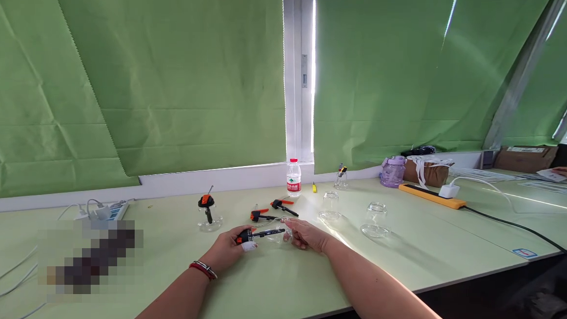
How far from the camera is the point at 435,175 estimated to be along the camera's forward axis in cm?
77.0

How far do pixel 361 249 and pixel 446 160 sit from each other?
0.772m

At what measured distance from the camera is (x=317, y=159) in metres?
0.832

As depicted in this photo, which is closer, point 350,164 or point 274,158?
point 274,158

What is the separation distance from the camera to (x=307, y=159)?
88.7cm

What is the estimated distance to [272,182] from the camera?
2.280 ft

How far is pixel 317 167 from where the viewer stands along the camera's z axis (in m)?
0.839

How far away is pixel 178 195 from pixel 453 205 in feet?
3.763

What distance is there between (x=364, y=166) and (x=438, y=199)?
36.2cm

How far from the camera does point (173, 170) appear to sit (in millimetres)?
708

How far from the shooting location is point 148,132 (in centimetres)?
63.6

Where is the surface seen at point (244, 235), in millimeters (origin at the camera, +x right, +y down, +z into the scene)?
(-93, 239, 369)

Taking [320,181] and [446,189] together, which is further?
[320,181]

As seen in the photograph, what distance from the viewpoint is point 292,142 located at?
0.857m

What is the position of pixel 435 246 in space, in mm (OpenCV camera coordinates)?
(380, 287, 383)

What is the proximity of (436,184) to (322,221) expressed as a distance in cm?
70.1

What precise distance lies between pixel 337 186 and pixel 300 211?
308 mm

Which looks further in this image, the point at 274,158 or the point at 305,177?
the point at 305,177

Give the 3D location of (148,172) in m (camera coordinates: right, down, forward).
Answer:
(-0.599, 0.074, 0.697)

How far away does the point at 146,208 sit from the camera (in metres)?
0.660

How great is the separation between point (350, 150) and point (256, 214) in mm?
645
